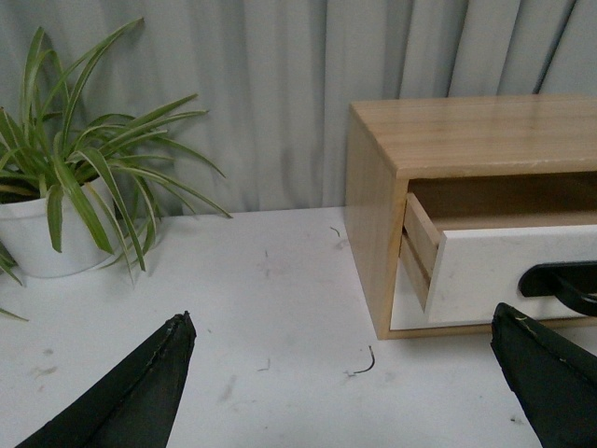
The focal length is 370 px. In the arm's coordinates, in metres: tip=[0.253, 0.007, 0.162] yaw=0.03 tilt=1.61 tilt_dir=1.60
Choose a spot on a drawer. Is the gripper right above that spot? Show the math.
Drawer: at (508, 271)
Where the gripper would land: below the image
Offset right in the image ≈ 0.141 m
Offset up in the image ≈ 0.138 m
Image right, in the arm's axes = (cos(yaw), sin(yaw)) = (cos(0.03), sin(0.03)) = (1.000, 0.030)
Image up, in the arm's axes = (-sin(yaw), cos(yaw)) = (-0.030, 1.000)
Move = offset right × image right + offset up × image up = 0.141 × (1.000, 0.030) + 0.138 × (-0.030, 1.000) = (0.137, 0.142) m
Goal = tip + move = (0.253, 0.007) + (0.137, 0.142) = (0.390, 0.149) m
Length of the move = √(0.137² + 0.142²) = 0.197 m
Lined up (within 0.02 m)? 0.197 ≥ 0.02, so no
